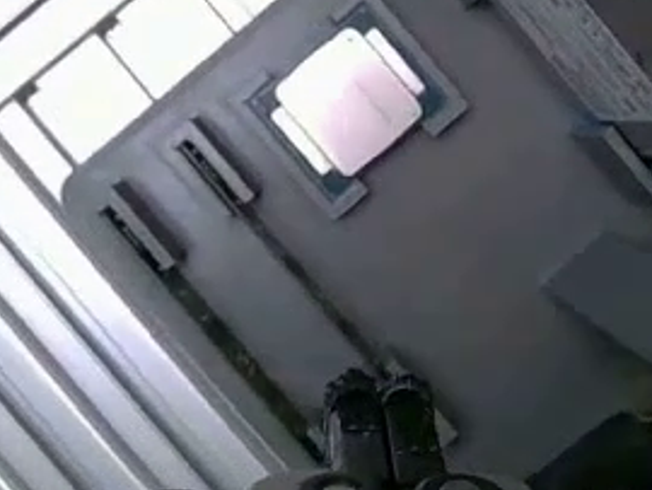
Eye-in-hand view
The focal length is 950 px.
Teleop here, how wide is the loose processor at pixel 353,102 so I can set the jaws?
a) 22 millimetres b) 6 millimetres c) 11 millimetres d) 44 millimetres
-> d
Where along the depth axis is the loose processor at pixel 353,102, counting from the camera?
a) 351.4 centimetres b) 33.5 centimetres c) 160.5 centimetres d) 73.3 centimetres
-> b
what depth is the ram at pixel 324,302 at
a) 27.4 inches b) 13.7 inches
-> b
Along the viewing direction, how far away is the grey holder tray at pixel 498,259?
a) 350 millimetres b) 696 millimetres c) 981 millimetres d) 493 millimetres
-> a
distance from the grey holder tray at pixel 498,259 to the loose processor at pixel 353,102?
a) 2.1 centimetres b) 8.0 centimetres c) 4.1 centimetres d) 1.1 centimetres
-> b
